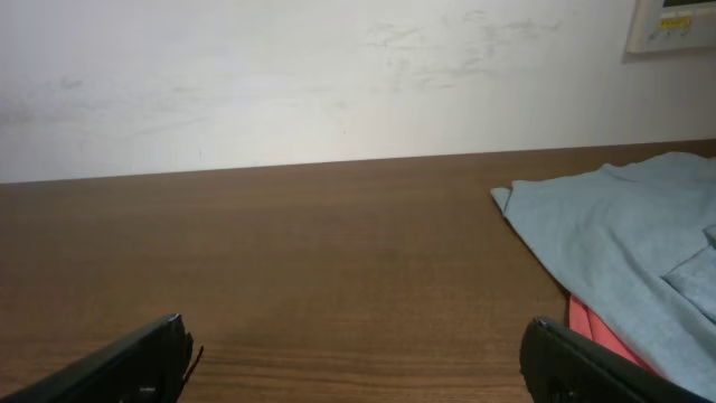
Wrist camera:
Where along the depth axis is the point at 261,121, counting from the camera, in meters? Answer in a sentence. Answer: The point at 261,121 has a depth from the camera of 0.61 m.
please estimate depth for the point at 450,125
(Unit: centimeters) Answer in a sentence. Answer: The point at 450,125 appears at a camera distance of 59 cm.
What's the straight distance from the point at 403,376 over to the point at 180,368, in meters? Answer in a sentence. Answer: A straight line from the point at 403,376 to the point at 180,368 would be 0.22 m long.
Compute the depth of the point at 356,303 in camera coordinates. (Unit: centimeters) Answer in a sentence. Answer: The camera is separated from the point at 356,303 by 34 cm.
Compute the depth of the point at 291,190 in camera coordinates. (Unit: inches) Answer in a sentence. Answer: The camera sees the point at 291,190 at a depth of 22 in.
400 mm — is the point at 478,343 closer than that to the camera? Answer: yep
